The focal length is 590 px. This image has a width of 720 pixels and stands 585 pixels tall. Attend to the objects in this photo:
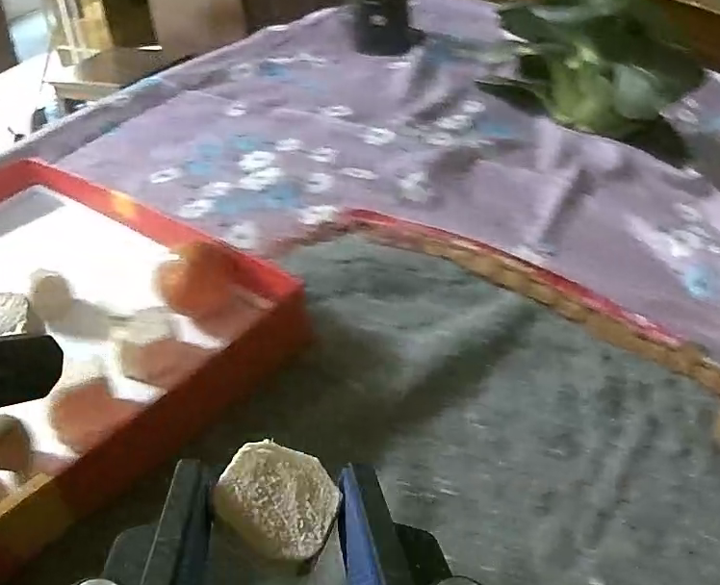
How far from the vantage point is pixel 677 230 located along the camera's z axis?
0.31m

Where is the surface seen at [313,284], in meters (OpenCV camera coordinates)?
(-0.022, -0.004, 0.278)

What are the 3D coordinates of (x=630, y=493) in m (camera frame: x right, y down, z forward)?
(0.103, 0.071, 0.196)

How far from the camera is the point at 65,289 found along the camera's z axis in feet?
0.84

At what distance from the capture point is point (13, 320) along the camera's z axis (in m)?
0.15

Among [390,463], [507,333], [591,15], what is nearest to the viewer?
[390,463]

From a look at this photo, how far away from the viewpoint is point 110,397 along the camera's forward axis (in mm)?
200

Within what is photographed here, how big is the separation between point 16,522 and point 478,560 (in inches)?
5.92

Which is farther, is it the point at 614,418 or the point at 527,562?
the point at 614,418

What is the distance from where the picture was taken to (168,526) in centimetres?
8.9

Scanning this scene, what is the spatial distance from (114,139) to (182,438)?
315mm

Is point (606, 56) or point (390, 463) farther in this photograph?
point (606, 56)

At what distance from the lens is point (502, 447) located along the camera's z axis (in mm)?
213

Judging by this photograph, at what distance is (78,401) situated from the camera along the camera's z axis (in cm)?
19.2

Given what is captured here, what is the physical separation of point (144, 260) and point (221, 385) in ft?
0.37

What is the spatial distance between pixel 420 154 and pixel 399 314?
15.7 cm

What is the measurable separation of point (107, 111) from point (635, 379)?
1.457 feet

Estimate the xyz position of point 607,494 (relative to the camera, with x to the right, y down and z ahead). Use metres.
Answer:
(0.093, 0.071, 0.196)

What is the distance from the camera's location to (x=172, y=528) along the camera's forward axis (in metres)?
0.09

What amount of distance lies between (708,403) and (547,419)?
0.254ft

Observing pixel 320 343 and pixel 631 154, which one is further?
pixel 631 154

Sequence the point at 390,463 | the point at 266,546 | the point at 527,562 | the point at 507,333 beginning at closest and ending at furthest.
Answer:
the point at 266,546 < the point at 527,562 < the point at 390,463 < the point at 507,333

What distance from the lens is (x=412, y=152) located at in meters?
0.39
